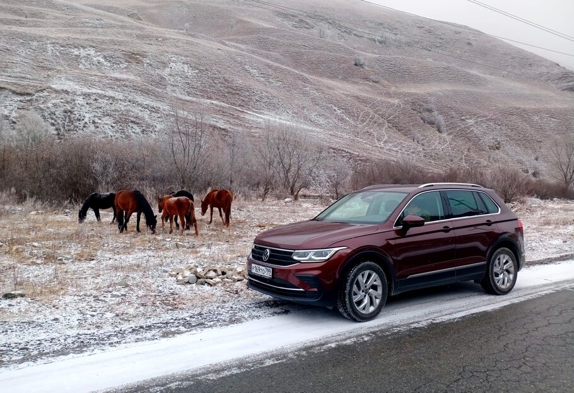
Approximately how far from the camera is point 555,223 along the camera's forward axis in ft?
55.3

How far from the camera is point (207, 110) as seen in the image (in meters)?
44.1

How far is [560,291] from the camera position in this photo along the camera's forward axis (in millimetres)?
7602

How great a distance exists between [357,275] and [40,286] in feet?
16.9

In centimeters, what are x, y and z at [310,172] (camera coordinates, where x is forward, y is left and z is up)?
(2942, -151, 155)

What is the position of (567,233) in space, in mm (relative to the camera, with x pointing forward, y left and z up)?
(14273, -8657, -1139)

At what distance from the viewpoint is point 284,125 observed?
35375 mm

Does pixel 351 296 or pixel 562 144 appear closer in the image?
pixel 351 296

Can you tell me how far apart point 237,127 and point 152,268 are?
33488 mm

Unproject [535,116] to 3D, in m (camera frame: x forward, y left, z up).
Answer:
(71.06, -38.25, 12.27)

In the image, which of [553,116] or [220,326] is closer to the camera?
[220,326]

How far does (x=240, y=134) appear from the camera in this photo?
35.1 meters

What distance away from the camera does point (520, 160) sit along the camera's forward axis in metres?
57.6

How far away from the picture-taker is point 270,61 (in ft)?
236

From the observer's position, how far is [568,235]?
13.8 m

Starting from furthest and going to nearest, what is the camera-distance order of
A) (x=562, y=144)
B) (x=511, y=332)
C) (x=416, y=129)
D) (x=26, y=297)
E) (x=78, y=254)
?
(x=416, y=129)
(x=562, y=144)
(x=78, y=254)
(x=26, y=297)
(x=511, y=332)

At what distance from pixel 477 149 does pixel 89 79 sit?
46.2 m

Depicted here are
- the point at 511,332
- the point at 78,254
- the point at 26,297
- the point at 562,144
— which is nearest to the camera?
the point at 511,332

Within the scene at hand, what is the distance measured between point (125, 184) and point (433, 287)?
18132mm

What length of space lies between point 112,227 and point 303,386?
11.4m

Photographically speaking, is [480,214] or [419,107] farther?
[419,107]

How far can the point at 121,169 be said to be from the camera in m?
22.6

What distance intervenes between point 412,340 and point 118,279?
16.6 feet
